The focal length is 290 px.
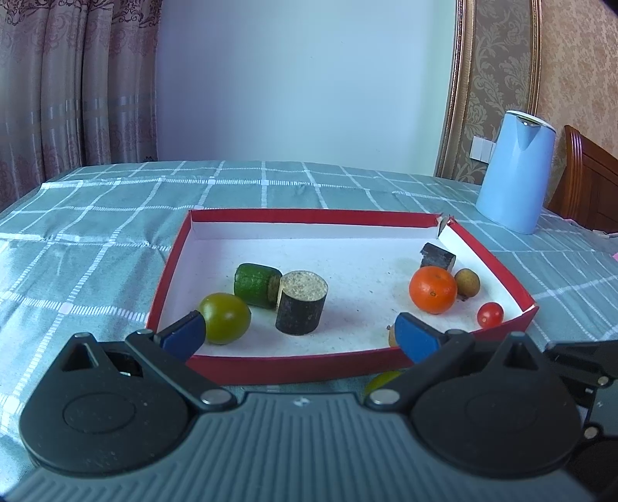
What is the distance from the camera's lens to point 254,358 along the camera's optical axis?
0.141m

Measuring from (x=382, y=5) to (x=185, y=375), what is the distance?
1236mm

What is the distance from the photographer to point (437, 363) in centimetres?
7.2

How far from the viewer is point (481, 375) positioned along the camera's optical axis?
0.060 m

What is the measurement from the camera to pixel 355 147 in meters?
1.087

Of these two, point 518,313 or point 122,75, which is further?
point 122,75

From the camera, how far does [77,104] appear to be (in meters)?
0.649

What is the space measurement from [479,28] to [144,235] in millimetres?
1212

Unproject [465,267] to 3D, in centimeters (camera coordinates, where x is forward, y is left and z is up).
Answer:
(30.4, -19.6, -2.7)

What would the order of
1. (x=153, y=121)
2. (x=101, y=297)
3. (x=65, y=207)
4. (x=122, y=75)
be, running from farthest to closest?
(x=153, y=121)
(x=122, y=75)
(x=65, y=207)
(x=101, y=297)

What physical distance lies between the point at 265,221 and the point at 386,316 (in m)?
0.161

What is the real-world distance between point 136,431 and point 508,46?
130.6 cm

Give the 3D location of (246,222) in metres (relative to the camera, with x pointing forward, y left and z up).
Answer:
(0.305, 0.058, 0.024)

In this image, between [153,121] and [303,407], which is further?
[153,121]

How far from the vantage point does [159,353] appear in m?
0.077

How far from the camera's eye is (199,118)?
1.101 metres

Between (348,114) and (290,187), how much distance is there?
0.713m

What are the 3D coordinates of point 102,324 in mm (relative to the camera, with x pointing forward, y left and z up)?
(178, 153, -61)

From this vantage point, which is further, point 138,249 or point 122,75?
point 122,75

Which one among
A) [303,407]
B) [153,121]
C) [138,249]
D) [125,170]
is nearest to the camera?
[303,407]

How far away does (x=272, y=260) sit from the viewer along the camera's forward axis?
28.0 cm

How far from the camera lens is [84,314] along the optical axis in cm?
18.1

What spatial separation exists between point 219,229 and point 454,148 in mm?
966
